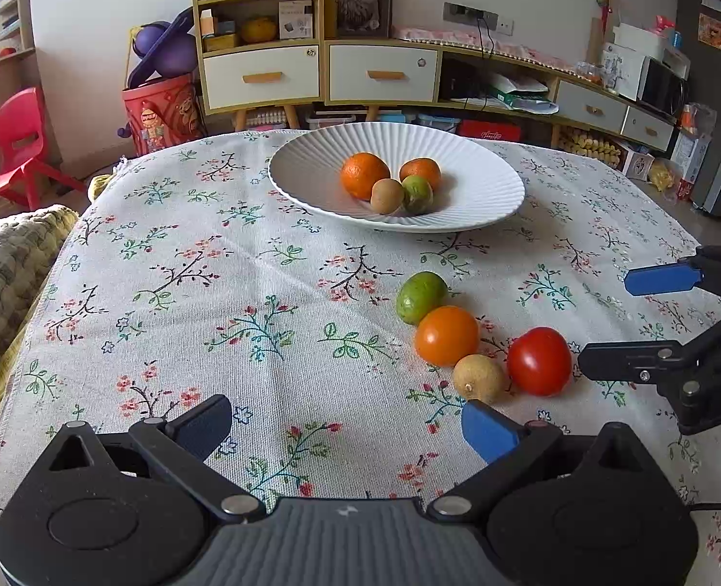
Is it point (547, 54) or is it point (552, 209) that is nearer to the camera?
point (552, 209)

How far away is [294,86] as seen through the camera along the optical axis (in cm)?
99.2

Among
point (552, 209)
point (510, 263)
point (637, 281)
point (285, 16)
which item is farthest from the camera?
point (285, 16)

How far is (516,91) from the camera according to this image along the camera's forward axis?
45.26 inches

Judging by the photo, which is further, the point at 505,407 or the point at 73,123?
the point at 73,123

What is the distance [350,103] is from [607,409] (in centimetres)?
115.8

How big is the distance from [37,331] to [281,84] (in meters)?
1.05

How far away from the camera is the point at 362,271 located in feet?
0.76

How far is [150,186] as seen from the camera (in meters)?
0.30

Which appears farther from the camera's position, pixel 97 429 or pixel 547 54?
pixel 547 54

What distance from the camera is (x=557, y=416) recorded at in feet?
0.54

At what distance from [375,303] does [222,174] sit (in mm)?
228

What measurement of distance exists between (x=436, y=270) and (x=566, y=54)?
177.0 centimetres

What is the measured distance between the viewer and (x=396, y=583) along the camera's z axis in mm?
39

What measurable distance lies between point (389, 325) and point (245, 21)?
1.25 m

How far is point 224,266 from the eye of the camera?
233 mm

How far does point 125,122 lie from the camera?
43.29 inches

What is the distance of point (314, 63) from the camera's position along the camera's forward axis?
94.8 cm

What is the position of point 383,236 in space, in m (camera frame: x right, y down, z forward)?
(0.017, -0.041, 0.260)

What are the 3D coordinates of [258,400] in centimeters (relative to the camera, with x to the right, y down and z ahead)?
(-4.9, 5.2, 16.4)

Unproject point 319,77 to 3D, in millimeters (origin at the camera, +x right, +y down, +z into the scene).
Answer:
(-122, -685, 989)

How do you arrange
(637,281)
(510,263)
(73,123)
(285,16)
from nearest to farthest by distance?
(637,281) < (510,263) < (285,16) < (73,123)

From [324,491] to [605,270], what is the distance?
0.941ft
